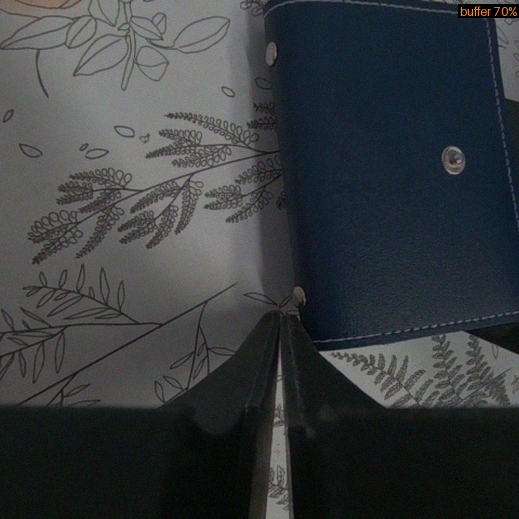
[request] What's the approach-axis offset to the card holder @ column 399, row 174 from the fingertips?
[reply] 28mm
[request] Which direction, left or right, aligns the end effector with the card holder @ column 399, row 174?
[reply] right
